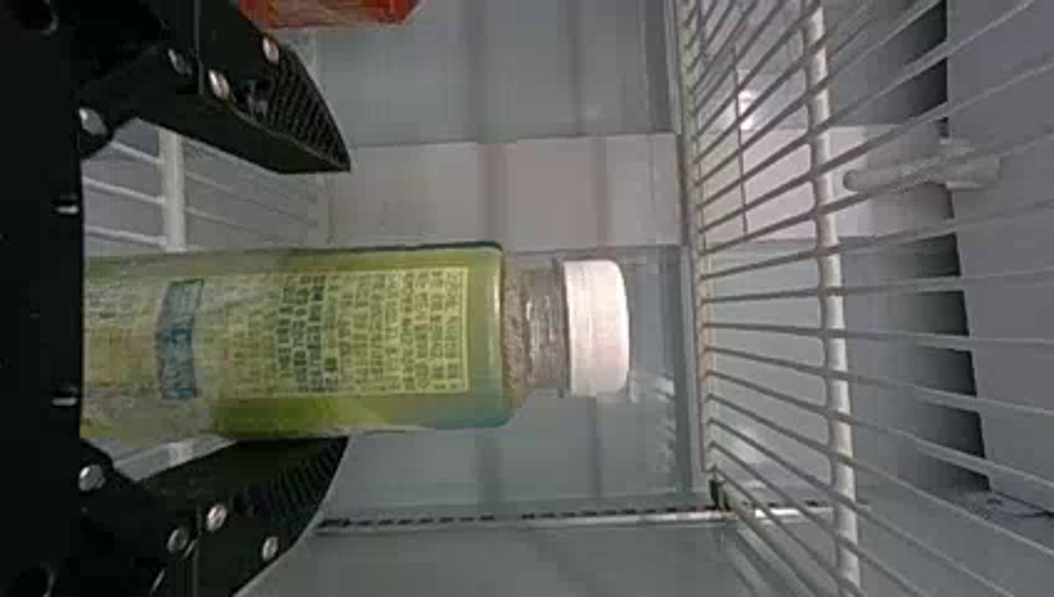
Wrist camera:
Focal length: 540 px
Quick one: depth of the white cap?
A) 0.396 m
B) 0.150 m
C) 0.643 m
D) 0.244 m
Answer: B
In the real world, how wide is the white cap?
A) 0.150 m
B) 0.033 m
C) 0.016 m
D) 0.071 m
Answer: C
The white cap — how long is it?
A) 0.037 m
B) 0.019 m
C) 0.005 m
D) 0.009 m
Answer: A
